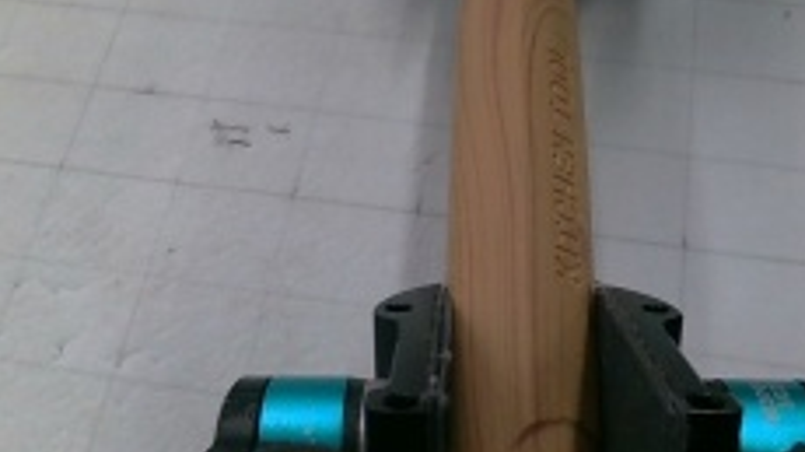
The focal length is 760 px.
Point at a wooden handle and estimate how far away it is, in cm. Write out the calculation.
Pixel: (523, 233)
Edge pixels: (451, 219), (584, 216)
Apparent size = sqrt((584 - 451)^2 + (219 - 216)^2) = 133 px
Actual size: about 1.8 cm
Distance = focal length * actual size / apparent size = 760 * 1.8 / 133 = 10.3 cm
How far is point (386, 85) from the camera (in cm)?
15.2
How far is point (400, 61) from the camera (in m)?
0.154
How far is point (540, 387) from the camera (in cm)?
9.2
